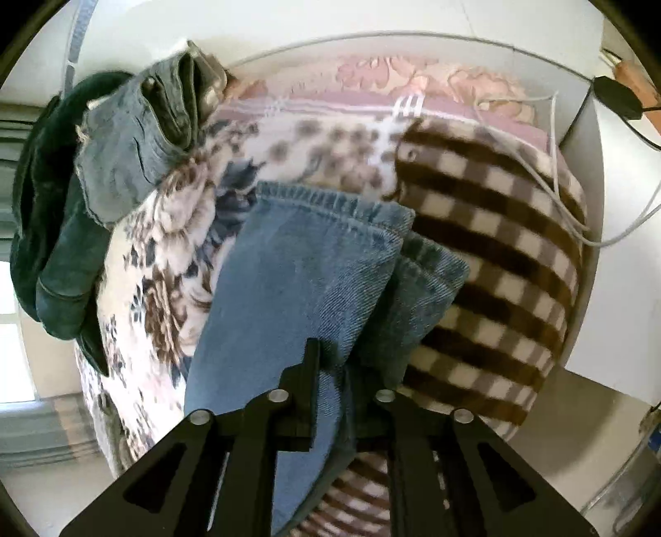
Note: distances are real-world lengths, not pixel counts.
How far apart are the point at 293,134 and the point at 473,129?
0.155 meters

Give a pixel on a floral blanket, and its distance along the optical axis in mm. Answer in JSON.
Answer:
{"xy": [165, 248], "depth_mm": 305}

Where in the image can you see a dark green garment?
[46,226]

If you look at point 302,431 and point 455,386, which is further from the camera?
point 455,386

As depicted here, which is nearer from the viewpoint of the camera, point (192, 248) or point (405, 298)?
point (405, 298)

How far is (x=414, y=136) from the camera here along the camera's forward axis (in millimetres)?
149

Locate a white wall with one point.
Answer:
(372, 20)

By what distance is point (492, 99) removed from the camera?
13.4 centimetres

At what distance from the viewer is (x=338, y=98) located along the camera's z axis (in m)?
0.197

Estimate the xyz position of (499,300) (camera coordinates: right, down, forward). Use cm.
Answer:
(10.2, 1.2, 12.5)

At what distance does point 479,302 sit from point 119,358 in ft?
2.249

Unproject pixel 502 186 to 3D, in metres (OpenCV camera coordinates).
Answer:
(0.108, -0.058, 0.122)

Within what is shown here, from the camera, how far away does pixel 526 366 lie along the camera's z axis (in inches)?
4.57

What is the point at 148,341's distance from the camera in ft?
1.099

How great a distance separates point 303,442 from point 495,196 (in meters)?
0.159

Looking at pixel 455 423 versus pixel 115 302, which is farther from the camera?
pixel 115 302

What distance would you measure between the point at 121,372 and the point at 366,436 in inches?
25.65

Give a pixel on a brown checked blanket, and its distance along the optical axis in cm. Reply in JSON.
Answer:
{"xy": [495, 256], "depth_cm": 12.6}

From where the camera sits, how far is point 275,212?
0.586 feet

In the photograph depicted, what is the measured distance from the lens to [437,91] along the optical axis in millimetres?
156

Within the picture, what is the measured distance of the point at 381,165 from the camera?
0.161m
